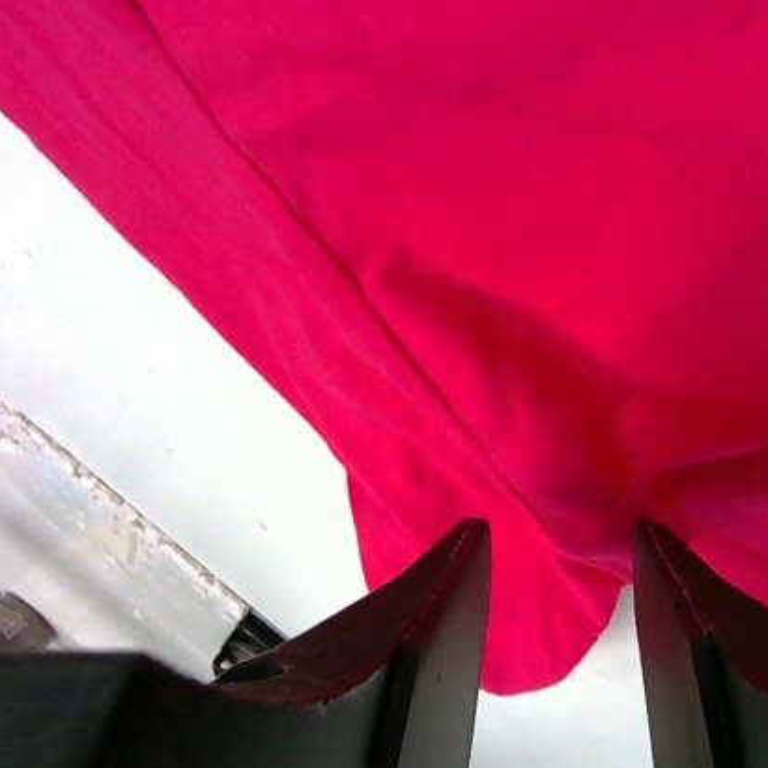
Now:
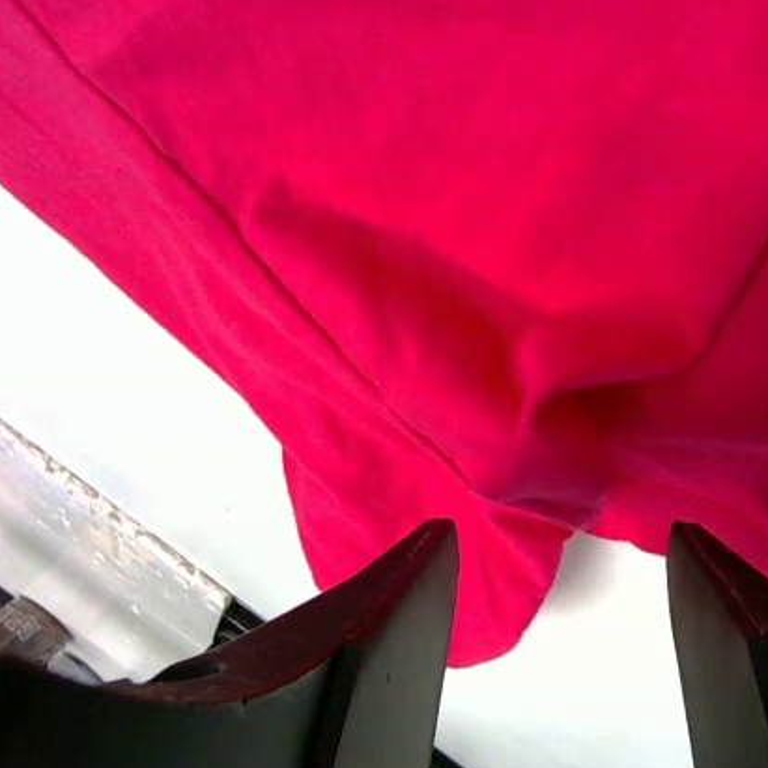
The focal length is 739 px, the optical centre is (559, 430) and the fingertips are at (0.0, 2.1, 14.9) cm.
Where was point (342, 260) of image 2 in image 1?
[460, 326]
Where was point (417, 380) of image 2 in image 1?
[526, 443]
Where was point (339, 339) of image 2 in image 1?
[451, 397]
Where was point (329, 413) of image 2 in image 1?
[414, 454]
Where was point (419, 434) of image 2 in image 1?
[515, 490]
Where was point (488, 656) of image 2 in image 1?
[535, 686]
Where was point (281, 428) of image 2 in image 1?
[360, 464]
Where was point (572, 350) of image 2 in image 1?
[671, 423]
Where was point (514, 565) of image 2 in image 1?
[573, 605]
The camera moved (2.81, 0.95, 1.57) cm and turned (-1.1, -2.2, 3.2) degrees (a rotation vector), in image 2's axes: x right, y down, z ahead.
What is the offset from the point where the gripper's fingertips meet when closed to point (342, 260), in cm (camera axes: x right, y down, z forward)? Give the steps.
In image 1: (460, 326)
Lens distortion: small
Without the rotation = (460, 326) rotated by (1.1, 2.2, -3.2) degrees = (482, 317)
Disparity in x = 482 - 342 = 140 px
Pixels from centre = 482 - 559 = -77 px
Depth = (focal length * move right - pixels from centre * move ahead) / disparity = (739 * 2.81 - (-77) * 1.57) / 140 = (2076.59 - (-120.89)) / 140 = 2197.48 / 140 = 15.7 cm
Right of the camera = (x - centre x) * depth / focal length = (342 - 559) * 15.7 / 739 = -4.6 cm
Down from the camera = (y - centre y) * depth / focal length = (260 - 430) * 15.7 / 739 = -3.6 cm
Offset = (right, down, depth) - fingertips = (-4.6, -3.6, 15.7) - (0.0, 2.1, 14.9) = (-4.6, -5.7, 0.8) cm
Between the fingers? no
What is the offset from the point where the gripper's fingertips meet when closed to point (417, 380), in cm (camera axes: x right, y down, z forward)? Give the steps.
In image 1: (526, 443)
Lens distortion: small
Without the rotation = (526, 443) rotated by (1.1, 2.2, -3.2) degrees = (555, 430)
Disparity in x = 555 - 417 = 138 px
Pixels from centre = 555 - 559 = -4 px
Depth = (focal length * move right - pixels from centre * move ahead) / disparity = (739 * 2.81 - (-4) * 1.57) / 138 = (2076.59 - (-6.28)) / 138 = 2082.87 / 138 = 15.1 cm
Right of the camera = (x - centre x) * depth / focal length = (417 - 559) * 15.1 / 739 = -2.9 cm
Down from the camera = (y - centre y) * depth / focal length = (380 - 430) * 15.1 / 739 = -1.0 cm
Offset = (right, down, depth) - fingertips = (-2.9, -1.0, 15.1) - (0.0, 2.1, 14.9) = (-2.9, -3.1, 0.2) cm
Between the fingers? no
